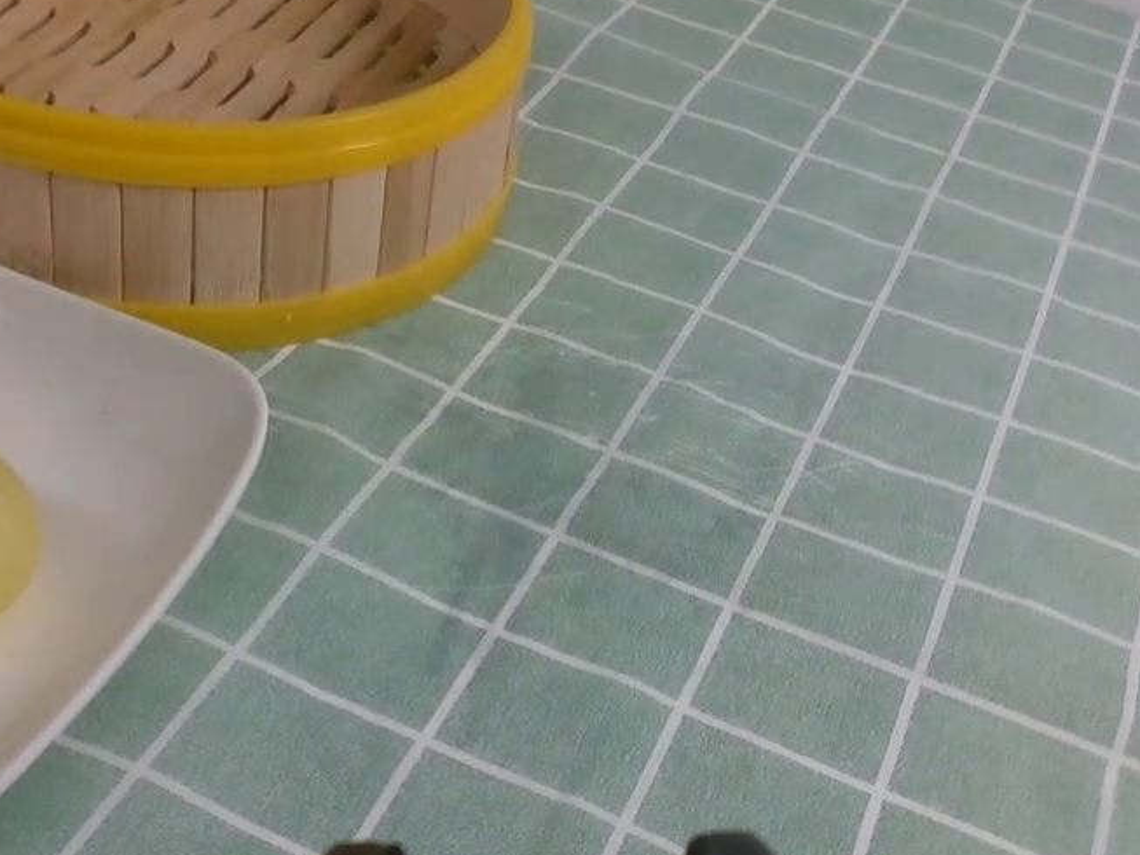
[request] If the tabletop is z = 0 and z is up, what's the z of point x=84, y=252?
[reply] about 0.029 metres
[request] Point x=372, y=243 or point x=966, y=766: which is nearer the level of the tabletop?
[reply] point x=966, y=766
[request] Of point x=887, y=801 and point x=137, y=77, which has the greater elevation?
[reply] point x=137, y=77
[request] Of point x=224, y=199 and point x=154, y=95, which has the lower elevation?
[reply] point x=154, y=95
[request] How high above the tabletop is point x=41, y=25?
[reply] about 0.028 metres
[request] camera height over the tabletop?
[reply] about 0.272 metres
